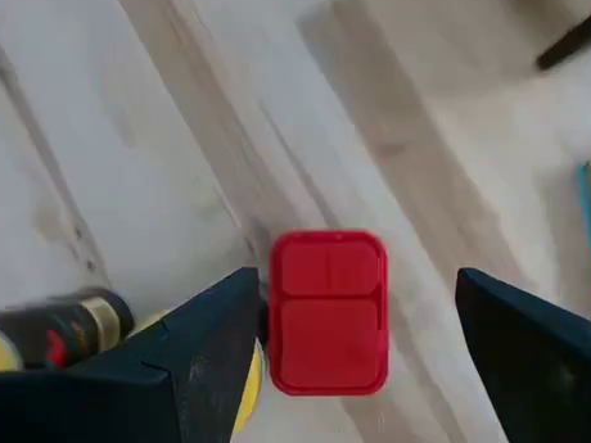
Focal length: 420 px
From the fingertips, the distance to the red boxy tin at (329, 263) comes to 5.7 centimetres.
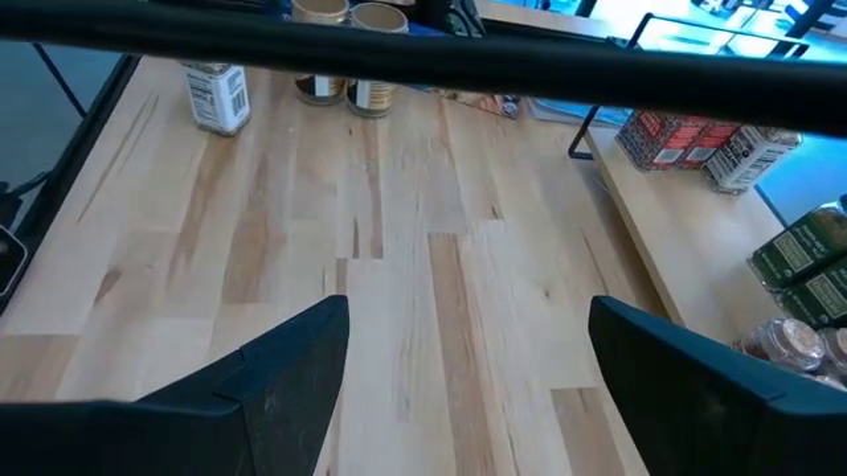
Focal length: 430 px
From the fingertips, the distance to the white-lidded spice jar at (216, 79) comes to 39.3 centimetres.
